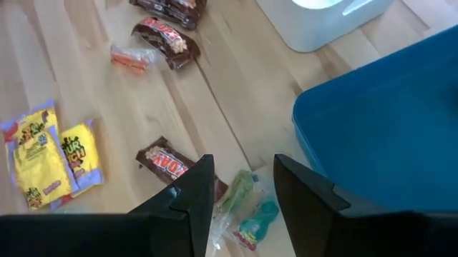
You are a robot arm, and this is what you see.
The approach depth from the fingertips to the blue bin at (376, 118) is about 4.7in.
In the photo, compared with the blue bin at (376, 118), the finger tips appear lower.
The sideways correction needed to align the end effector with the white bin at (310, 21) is 2.3in right.
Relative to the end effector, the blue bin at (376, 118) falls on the right.
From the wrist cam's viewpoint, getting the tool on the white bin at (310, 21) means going up.
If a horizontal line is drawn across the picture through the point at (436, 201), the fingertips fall above it.
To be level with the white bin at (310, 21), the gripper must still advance 4.7in.
